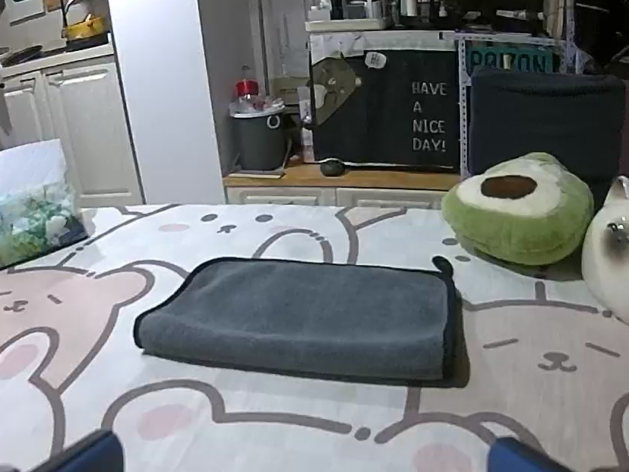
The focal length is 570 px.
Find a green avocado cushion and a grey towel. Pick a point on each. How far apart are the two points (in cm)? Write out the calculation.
Green avocado cushion: at (525, 212), depth ≈ 57.2 cm
Grey towel: at (271, 315), depth ≈ 56.1 cm
Difference in the image plane ≈ 29.2 cm
Depth difference = 57.2 − 56.1 = 1.1 cm
Total distance = √(difference in the image plane² + depth difference²) = √(29.2² + 1.1²) = 29.2 cm
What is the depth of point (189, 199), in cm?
257.1
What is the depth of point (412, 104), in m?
2.153
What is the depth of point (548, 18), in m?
1.966
